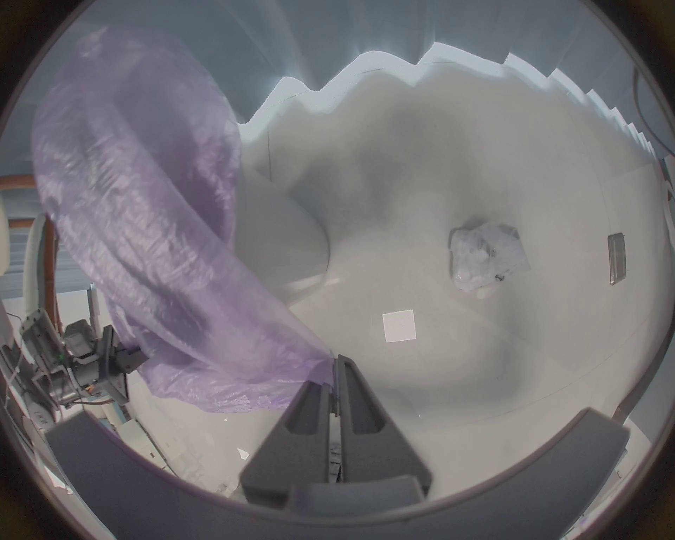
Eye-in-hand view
Input: how far between the surface at (262,153) and the surface at (430,148)
I need it in centimeters. A rough figure will do. Number only.
Output: 36
Input: Could you estimate how far the surface at (446,289) is from the camera? I need it in centimeters. A rough figure will do. Number only.
Output: 28
Input: Measure the surface at (465,278) to the surface at (446,289), straight line. I need it in centimeters. A rough figure will do. Number only.
Output: 4
Input: Could you check which is nearer to the camera, the surface at (360,310) or the surface at (465,278)?
Output: surface at (465,278)
Input: Estimate how far the surface at (483,217) lies from the surface at (449,211) in the physical scene. I need it in centimeters. A rough figure will do. Number only.
Output: 6
